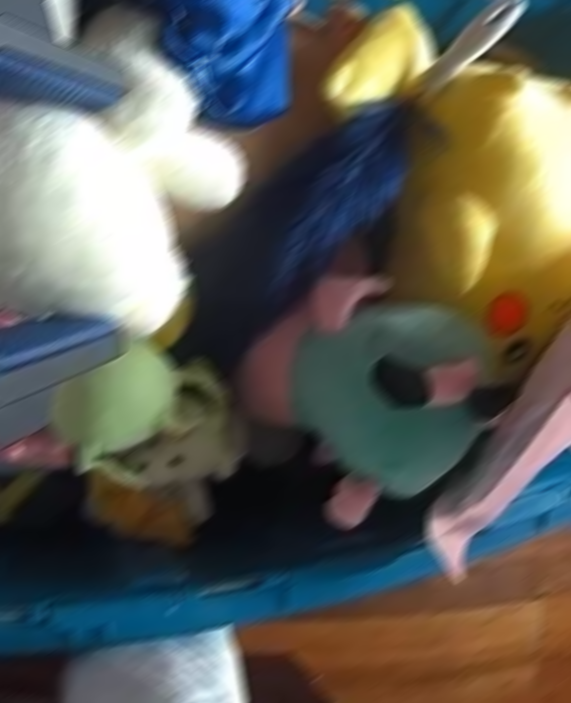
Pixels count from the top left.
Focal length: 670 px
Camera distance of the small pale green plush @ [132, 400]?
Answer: I'd estimate 32.3 cm.
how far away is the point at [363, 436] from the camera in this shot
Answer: 33.2 cm.
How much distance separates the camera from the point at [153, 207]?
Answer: Maybe 12.5 cm.
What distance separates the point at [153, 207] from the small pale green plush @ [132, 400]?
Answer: I'd say 21.0 cm.
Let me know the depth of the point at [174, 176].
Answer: Its depth is about 13.4 cm.
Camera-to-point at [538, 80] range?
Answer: 39.0 cm from the camera.
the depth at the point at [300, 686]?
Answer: About 52.5 cm.
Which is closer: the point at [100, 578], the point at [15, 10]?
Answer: The point at [15, 10] is the nearer one.
